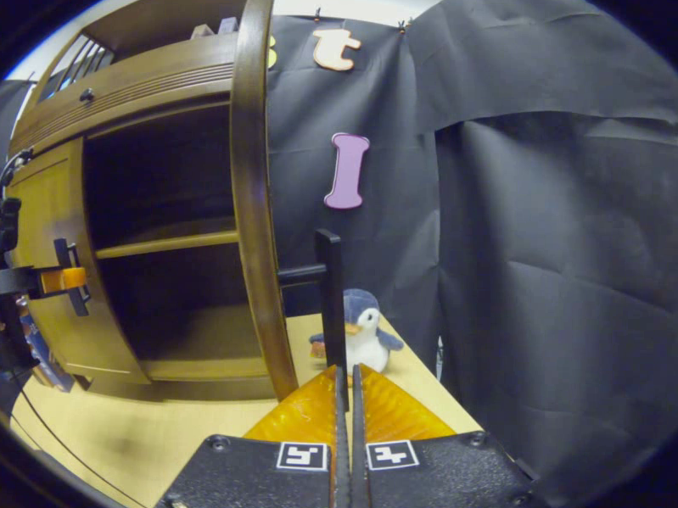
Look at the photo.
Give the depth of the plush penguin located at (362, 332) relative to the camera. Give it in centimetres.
The depth is 39.8 centimetres.
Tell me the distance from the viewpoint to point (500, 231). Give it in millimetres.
Looks like 497 millimetres.
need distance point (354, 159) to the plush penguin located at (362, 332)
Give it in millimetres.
Roughly 611 millimetres.
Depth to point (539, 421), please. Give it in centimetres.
34.9 centimetres, roughly.
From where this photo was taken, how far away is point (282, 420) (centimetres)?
8.1 centimetres.
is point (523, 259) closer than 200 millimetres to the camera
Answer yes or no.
no
